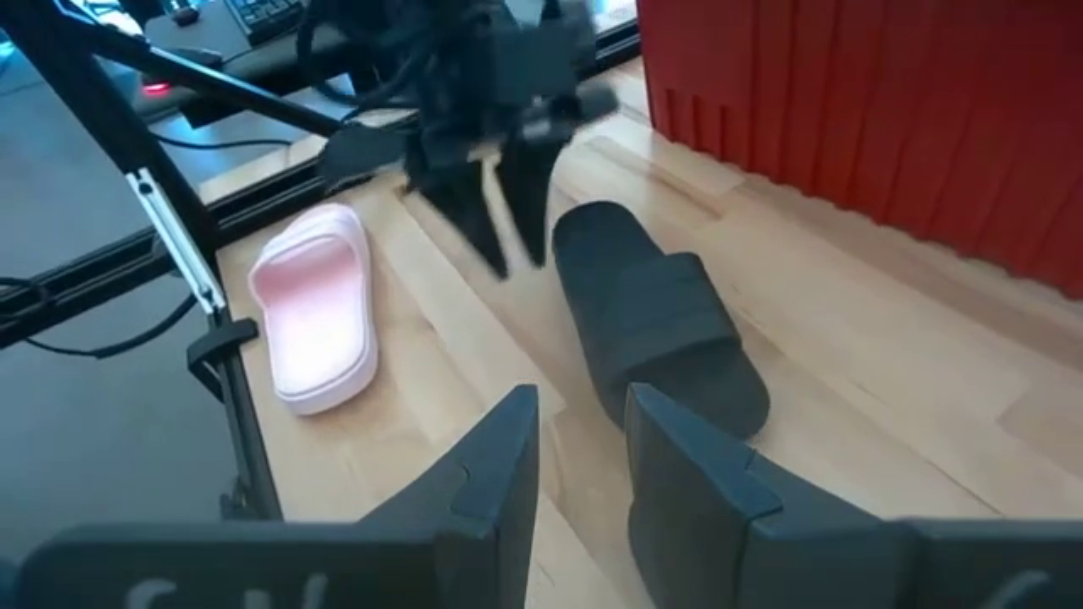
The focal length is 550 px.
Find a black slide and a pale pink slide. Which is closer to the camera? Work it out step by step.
Black slide: at (660, 339), depth ~ 34.5 cm
Pale pink slide: at (310, 278), depth ~ 47.5 cm
Comparison: 34.5 < 47.5
Closer to the camera: black slide
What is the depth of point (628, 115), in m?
0.64
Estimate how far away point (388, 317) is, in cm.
47.5
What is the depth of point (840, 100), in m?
0.40
